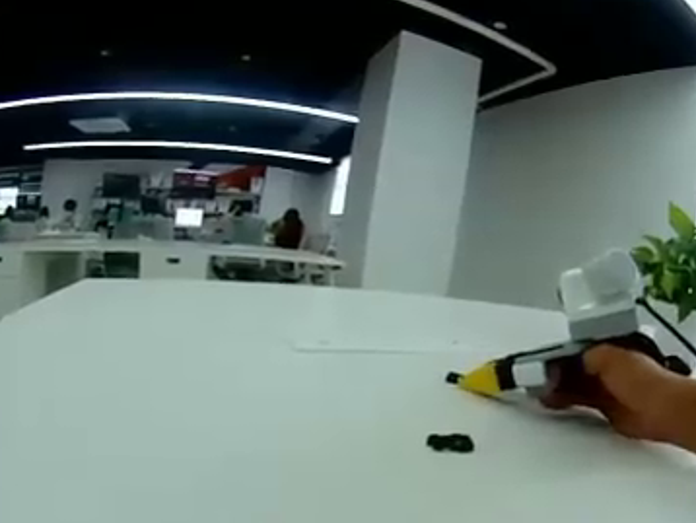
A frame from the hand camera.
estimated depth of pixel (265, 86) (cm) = 440.9
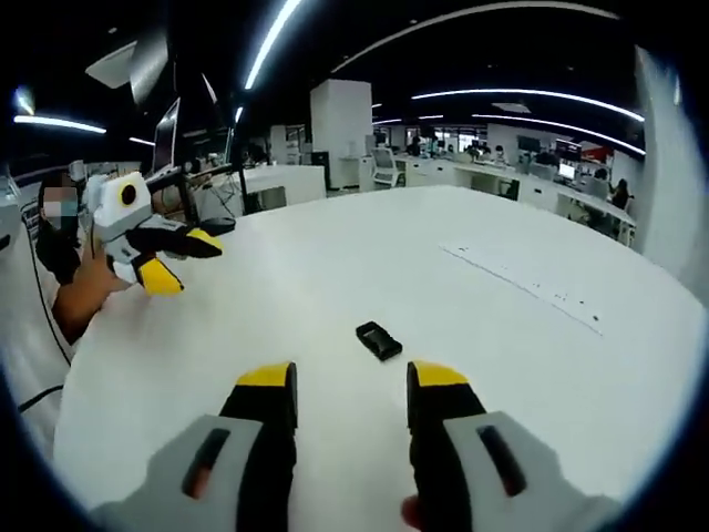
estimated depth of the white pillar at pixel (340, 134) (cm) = 424.0
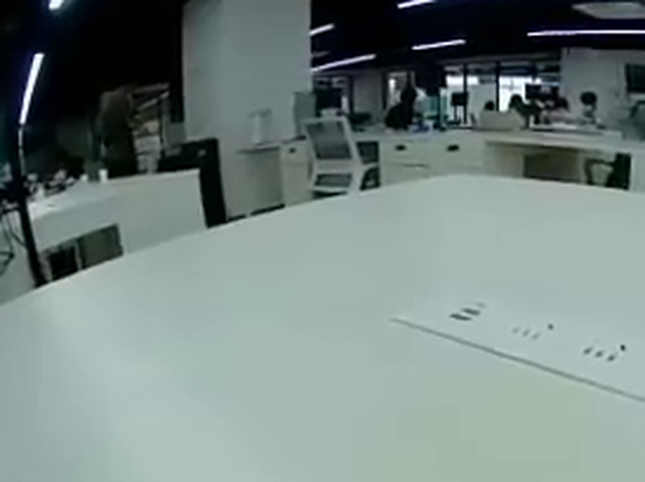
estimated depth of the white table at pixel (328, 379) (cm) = 23.9
